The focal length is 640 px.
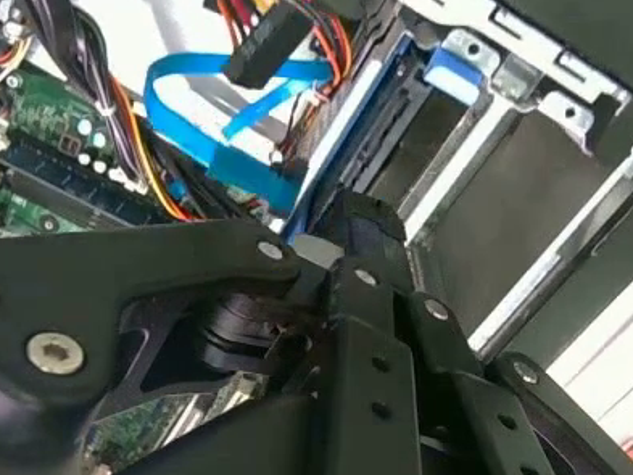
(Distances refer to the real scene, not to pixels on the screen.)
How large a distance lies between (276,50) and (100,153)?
0.216 meters

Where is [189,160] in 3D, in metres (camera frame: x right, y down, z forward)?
(-0.062, -0.038, 0.314)

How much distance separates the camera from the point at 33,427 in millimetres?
68

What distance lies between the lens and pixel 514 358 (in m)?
0.126

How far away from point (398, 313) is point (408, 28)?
0.103 m

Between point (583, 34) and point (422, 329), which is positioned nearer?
point (422, 329)

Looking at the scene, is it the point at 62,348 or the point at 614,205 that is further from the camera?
the point at 614,205

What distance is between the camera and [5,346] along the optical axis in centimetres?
7.0

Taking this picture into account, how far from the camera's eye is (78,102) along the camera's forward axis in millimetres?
348

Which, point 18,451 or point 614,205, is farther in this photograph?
point 614,205

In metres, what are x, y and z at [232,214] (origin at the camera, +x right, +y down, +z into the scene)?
(-0.040, -0.011, 0.309)

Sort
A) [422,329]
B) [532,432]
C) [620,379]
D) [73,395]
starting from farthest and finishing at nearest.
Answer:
[620,379] > [422,329] > [532,432] > [73,395]

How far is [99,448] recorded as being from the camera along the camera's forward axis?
0.456m

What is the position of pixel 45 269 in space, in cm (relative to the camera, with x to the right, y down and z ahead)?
(-3.6, 0.4, 8.4)

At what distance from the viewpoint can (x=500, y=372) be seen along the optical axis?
4.75 inches

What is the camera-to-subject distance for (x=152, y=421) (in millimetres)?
440

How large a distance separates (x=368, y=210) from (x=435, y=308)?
0.039m

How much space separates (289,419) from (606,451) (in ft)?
0.191

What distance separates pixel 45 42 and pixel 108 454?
0.311m

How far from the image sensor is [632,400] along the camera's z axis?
444 mm

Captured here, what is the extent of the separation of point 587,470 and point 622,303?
13.37 inches

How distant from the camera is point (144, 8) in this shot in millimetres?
340

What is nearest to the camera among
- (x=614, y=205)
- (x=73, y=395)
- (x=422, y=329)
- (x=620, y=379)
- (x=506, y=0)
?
(x=73, y=395)
